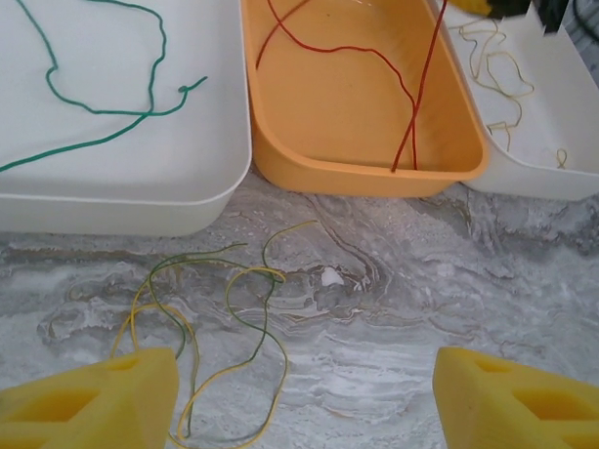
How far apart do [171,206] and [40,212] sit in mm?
79

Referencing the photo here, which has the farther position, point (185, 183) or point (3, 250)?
point (185, 183)

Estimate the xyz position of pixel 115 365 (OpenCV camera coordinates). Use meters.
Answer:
(-0.039, 0.030, 0.081)

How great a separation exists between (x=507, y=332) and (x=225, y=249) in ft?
0.98

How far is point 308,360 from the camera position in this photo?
1.013ft

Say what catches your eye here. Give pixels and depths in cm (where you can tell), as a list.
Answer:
- yellow-tan cable (494, 85)
- marble-patterned counter (451, 273): 39.9 cm
- orange tray (354, 177): 32.8 cm

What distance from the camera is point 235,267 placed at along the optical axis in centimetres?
32.1

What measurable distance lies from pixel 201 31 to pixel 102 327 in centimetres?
32.2

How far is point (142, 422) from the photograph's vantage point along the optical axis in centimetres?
7.6

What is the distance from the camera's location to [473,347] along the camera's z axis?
0.37 metres

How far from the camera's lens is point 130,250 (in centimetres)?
29.8

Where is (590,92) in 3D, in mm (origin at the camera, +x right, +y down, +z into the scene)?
(414, -188, 538)

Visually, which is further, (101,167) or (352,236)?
(352,236)

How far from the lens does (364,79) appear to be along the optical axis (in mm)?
477

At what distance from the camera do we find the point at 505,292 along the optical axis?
1.354 feet

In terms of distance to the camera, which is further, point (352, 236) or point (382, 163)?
point (382, 163)

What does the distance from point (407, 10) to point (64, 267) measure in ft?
1.63

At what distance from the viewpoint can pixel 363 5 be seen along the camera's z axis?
0.54m
